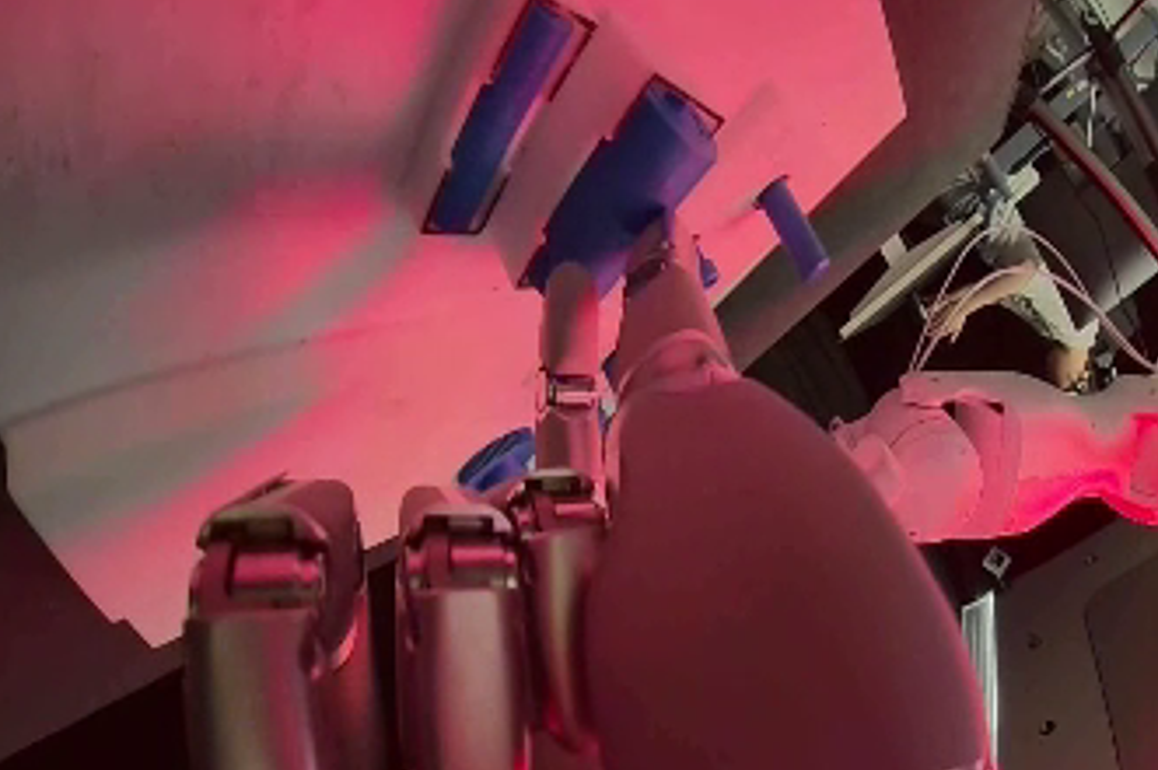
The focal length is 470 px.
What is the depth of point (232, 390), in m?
0.116
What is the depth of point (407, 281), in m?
0.136
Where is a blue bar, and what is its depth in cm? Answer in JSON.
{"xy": [509, 120], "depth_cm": 9.7}
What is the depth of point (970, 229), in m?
1.219
